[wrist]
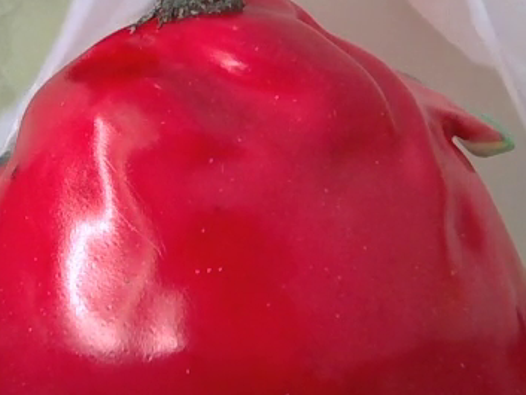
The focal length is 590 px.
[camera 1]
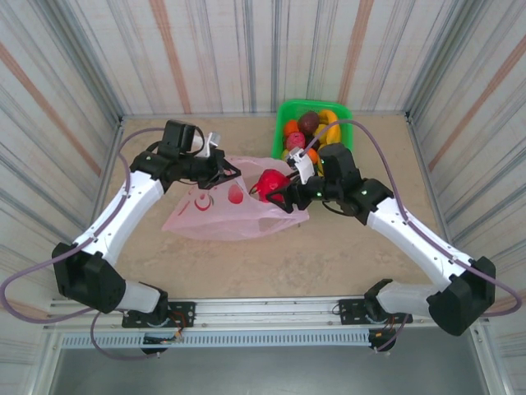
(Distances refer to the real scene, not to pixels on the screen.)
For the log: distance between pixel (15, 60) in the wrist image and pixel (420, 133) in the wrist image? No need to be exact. approximately 21 in
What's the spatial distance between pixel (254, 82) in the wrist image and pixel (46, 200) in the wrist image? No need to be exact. approximately 1 in
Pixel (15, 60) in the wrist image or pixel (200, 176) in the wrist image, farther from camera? pixel (15, 60) in the wrist image
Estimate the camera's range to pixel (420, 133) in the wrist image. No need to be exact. approximately 3 in
